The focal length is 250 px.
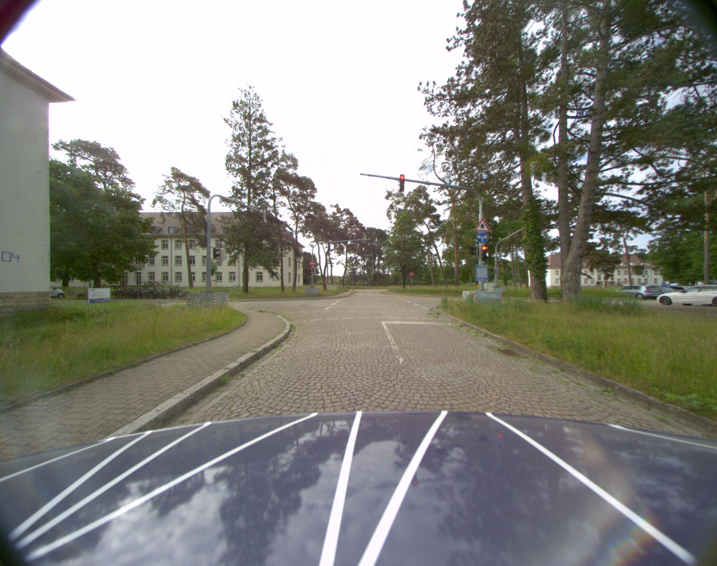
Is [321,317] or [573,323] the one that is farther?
[321,317]

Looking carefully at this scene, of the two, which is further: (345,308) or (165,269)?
(165,269)

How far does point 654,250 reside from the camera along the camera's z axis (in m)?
79.9

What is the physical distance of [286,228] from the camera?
92.5ft

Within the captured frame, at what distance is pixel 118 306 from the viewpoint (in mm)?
15182

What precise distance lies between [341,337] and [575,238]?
41.1 ft

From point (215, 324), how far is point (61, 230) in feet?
94.1

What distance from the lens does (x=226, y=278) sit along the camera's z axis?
54.1m

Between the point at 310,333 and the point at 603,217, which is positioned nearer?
the point at 310,333

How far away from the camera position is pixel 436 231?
137 ft

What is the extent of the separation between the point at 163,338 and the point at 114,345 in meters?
0.92

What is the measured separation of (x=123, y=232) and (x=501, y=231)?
47.6m

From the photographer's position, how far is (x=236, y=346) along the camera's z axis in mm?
6521

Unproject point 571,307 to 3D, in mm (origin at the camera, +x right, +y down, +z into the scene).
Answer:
(8525, 858, 10159)

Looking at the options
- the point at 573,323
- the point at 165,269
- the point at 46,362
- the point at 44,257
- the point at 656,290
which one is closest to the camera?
the point at 46,362

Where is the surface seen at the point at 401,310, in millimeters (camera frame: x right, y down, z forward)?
(2490, 1482, 15186)

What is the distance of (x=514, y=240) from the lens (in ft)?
208

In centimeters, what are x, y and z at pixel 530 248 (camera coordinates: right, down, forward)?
(916, -198, 1349)

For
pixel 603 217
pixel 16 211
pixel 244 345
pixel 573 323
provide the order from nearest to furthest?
pixel 244 345, pixel 573 323, pixel 16 211, pixel 603 217

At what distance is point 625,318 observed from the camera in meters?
8.85

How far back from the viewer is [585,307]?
9729 millimetres

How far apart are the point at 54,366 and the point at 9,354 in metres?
1.43

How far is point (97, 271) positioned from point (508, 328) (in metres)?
35.2
